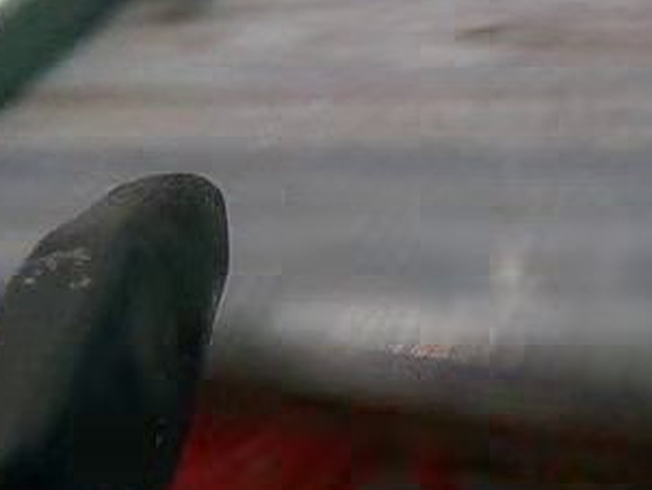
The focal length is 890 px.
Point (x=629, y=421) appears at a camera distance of 0.15 m.
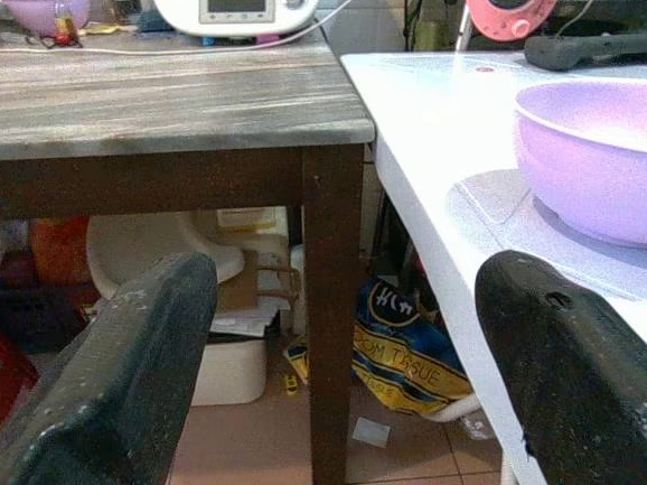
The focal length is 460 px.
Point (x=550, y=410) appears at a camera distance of 0.07 m.
